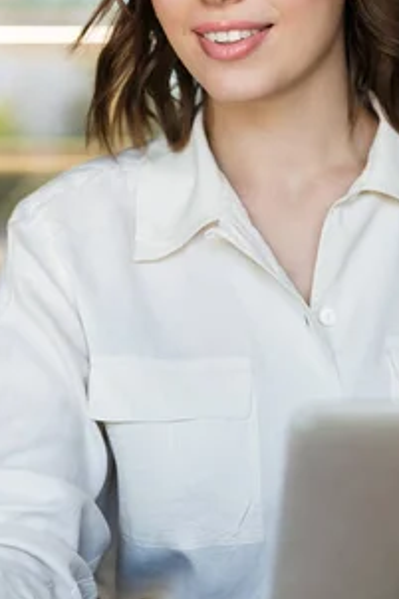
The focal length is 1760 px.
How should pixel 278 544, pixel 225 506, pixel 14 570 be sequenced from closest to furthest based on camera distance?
pixel 278 544 → pixel 14 570 → pixel 225 506

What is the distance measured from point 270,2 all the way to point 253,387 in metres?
0.35

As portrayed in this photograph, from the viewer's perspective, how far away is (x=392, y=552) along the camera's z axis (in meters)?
0.88

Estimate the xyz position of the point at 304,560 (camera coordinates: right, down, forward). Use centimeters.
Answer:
(5, 13, 88)

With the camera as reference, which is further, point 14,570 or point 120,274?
point 120,274

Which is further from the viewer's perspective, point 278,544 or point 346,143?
point 346,143

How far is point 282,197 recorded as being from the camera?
172cm

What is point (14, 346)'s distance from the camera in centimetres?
155

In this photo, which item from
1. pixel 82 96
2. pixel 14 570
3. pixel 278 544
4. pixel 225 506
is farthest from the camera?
pixel 82 96

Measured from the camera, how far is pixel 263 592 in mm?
1584

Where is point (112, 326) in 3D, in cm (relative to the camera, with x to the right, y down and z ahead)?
(-8, 2, 160)

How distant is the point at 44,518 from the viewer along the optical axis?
1419 mm

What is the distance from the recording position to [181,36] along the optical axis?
1.60m

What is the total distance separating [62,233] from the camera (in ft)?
5.34

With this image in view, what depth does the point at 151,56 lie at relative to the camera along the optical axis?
1.80 metres

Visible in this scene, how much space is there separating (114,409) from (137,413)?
0.02m

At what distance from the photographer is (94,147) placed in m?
4.70

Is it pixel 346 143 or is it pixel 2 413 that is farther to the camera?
pixel 346 143

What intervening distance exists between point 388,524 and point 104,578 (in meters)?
0.82

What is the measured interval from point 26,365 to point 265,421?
0.22 m

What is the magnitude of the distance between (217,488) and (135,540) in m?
0.09

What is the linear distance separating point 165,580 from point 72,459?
0.55 feet

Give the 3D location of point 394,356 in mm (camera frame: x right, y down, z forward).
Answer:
(182, 53, 1641)
